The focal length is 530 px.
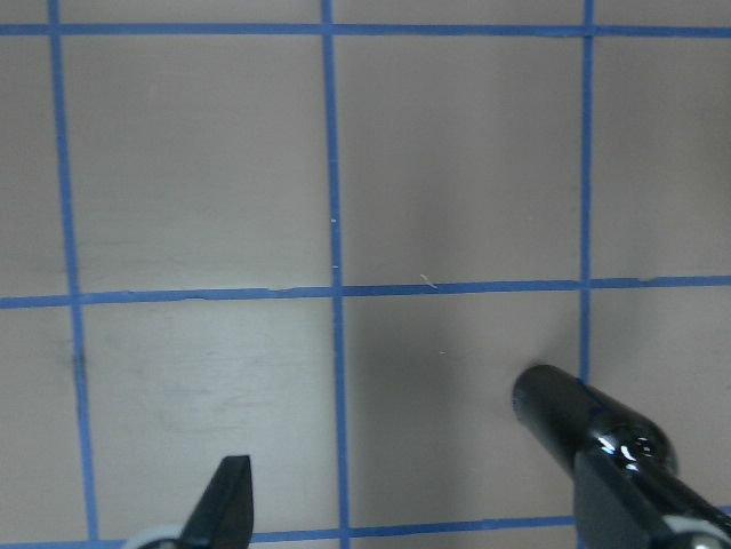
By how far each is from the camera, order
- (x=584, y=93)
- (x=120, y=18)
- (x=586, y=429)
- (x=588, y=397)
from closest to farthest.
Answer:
1. (x=586, y=429)
2. (x=588, y=397)
3. (x=120, y=18)
4. (x=584, y=93)

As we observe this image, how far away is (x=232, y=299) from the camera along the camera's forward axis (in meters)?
0.494

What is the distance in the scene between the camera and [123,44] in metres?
0.467

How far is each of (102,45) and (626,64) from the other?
0.481 m

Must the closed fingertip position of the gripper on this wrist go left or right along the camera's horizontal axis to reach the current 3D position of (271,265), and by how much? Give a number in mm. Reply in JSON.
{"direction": "left", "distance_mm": 105}

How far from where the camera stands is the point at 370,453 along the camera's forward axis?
515 millimetres

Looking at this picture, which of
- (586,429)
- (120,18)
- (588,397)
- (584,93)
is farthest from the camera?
(584,93)

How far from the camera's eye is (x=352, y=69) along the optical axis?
0.482 metres

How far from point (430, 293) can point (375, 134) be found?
157mm

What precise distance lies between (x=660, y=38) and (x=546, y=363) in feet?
1.075

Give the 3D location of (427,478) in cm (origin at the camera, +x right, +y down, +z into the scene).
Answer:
(5.6, 20.2, 52.1)

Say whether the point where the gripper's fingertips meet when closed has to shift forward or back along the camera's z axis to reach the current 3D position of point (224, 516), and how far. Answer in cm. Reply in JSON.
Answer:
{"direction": "back", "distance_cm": 4.1}

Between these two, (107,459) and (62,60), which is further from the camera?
(107,459)

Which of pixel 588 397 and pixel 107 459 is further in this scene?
pixel 107 459

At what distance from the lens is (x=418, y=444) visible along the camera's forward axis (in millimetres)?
517

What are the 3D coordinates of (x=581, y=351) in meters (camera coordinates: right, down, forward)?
(0.208, 0.077, 0.520)

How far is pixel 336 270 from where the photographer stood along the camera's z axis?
497 millimetres

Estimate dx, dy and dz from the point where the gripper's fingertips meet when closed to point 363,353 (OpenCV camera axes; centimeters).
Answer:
(-1.8, 1.9, 34.5)

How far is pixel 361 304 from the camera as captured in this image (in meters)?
0.502

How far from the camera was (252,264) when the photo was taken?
1.614 feet

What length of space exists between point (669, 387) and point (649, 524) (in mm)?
487

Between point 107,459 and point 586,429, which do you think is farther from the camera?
point 107,459

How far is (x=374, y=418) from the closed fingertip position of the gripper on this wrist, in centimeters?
36.1

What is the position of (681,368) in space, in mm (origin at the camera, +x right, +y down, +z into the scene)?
(311, 95, 528)

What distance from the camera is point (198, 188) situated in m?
0.483

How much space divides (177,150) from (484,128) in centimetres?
28.3

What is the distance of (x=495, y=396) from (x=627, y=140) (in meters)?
0.277
